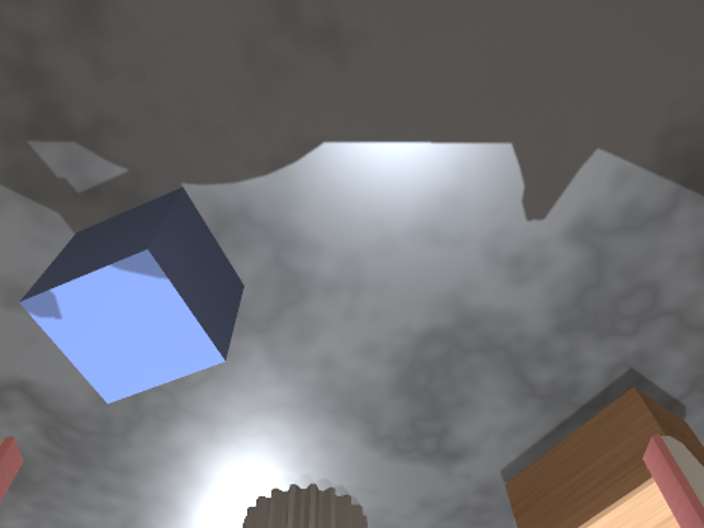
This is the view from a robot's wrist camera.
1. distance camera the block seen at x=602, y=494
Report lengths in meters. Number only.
0.144
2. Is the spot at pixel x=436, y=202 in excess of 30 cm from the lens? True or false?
False.
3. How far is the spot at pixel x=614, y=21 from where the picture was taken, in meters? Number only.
0.108
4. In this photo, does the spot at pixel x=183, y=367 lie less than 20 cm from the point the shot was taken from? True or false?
True.
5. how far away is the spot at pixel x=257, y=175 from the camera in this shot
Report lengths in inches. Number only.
4.8
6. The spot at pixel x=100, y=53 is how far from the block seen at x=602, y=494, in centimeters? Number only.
14.9
